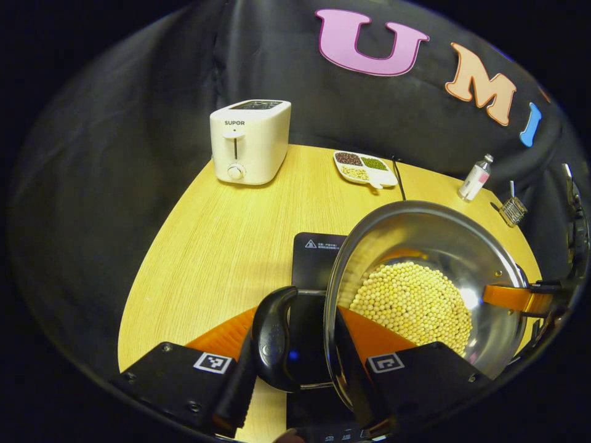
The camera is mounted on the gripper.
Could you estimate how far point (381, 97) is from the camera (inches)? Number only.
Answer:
17.2
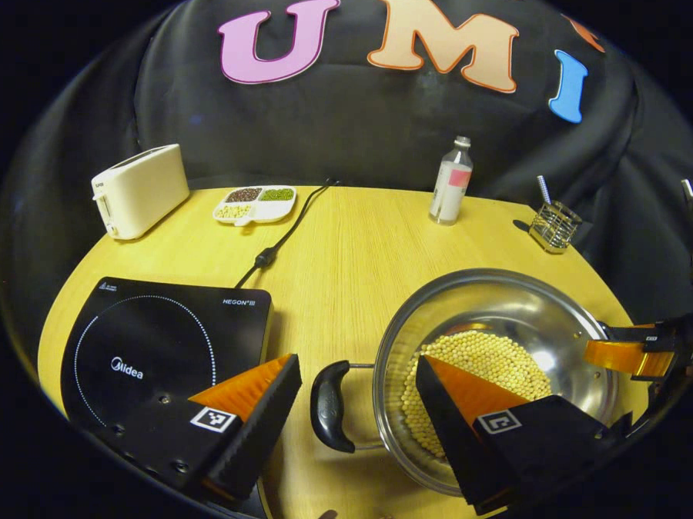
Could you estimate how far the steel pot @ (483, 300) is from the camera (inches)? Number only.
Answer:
8.7
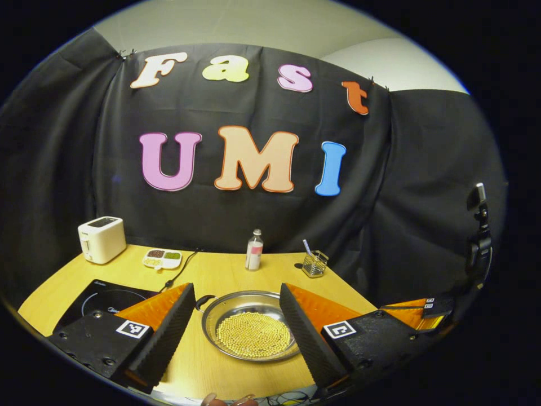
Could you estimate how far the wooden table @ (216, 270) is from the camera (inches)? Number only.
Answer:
24.7
